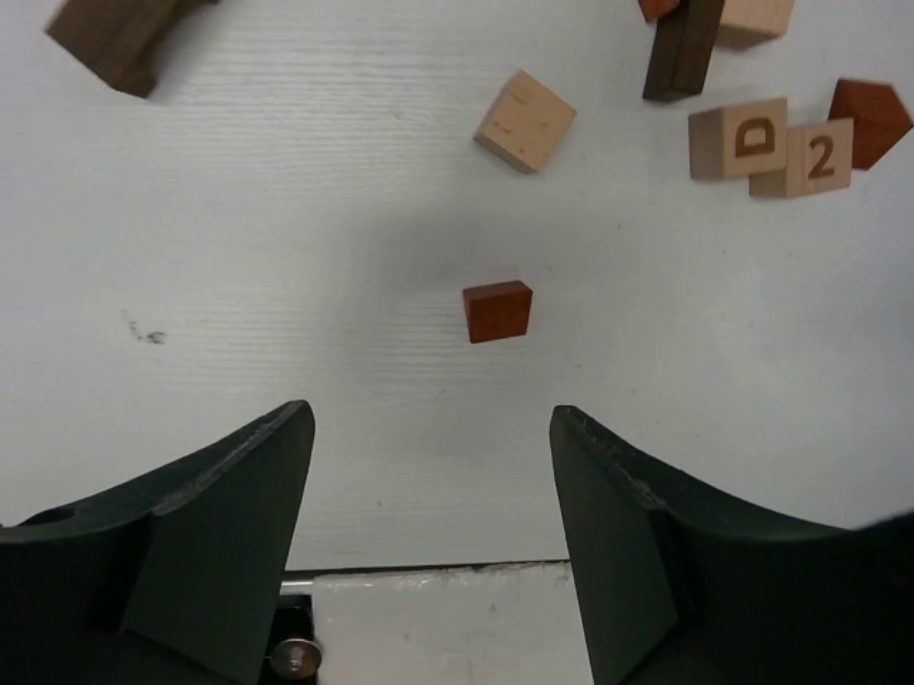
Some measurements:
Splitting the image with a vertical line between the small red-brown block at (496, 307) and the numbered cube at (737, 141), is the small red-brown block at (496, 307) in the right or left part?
left
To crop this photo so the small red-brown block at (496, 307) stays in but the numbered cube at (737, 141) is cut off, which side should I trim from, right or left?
right
